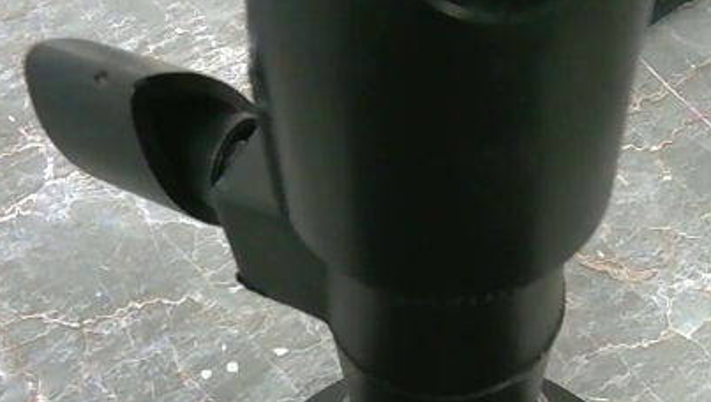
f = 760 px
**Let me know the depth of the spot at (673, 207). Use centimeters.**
About 22.8 cm from the camera.

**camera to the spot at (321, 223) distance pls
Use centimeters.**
The depth is 6.8 cm.

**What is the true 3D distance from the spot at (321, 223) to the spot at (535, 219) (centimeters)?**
Somewhere around 1.9 cm.

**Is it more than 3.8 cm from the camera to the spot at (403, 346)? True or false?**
true

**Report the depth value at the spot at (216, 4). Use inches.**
It's roughly 11.0 in from the lens.

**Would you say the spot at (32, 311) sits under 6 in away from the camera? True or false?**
false

